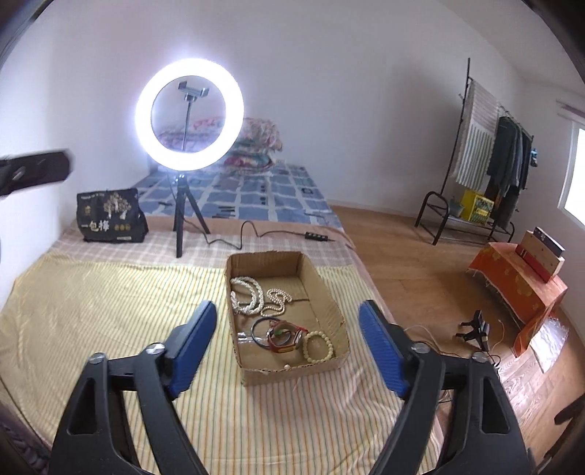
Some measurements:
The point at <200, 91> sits 14.1 inches from the camera.
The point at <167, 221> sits 25.6 inches from the camera.
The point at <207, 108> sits 52.8 inches from the camera.
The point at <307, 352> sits 13.2 inches from the camera.
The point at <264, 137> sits 43.1 inches from the camera.
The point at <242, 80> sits 51.4 inches from the camera.
